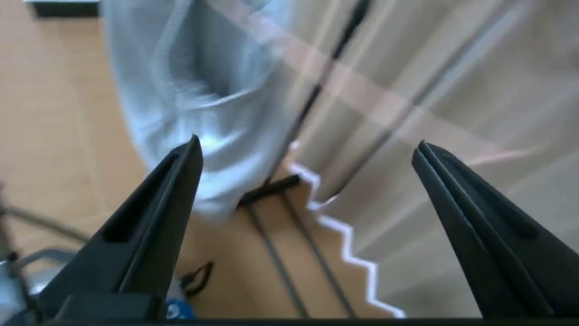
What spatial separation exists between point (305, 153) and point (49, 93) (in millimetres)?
1076

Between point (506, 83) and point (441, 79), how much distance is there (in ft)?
0.470

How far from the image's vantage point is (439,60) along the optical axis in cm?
70.0

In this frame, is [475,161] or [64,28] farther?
[64,28]

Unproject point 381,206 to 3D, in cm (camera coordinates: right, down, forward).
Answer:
(33.8, 15.2, 105.5)

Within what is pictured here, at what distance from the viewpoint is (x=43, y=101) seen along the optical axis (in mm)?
1154

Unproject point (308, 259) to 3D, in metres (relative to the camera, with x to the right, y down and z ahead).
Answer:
(0.078, 0.359, 1.101)

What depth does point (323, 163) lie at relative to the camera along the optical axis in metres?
1.187

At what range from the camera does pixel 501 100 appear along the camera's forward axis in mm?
630

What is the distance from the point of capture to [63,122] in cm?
113.2

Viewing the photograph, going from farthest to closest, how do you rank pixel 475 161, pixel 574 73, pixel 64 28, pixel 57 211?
pixel 64 28, pixel 57 211, pixel 475 161, pixel 574 73

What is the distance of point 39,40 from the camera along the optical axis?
129.4 centimetres

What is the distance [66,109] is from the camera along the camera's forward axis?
3.816ft

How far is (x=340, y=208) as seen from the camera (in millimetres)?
1234

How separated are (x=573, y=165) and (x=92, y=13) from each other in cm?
194.8

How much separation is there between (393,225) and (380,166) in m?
0.232

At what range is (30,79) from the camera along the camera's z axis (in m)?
1.189

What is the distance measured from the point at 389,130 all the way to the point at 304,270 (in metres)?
0.580

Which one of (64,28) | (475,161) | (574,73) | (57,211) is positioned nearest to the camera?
(574,73)

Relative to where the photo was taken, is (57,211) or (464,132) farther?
(57,211)

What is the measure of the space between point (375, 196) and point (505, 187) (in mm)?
421

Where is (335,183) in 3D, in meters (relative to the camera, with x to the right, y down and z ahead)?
(0.195, 0.080, 1.200)
